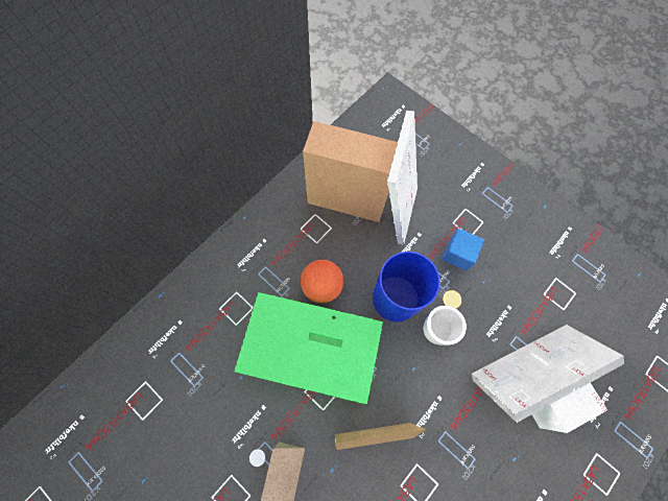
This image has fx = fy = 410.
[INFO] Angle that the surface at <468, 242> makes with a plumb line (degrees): 90 deg
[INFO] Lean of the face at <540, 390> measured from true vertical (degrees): 38 deg
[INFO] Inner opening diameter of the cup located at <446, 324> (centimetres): 4 centimetres
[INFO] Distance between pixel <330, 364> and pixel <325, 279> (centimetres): 10 centimetres
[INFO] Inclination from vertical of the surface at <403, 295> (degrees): 90 deg
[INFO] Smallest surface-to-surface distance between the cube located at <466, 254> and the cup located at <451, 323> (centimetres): 7 centimetres
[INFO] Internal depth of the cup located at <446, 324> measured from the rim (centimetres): 4 centimetres
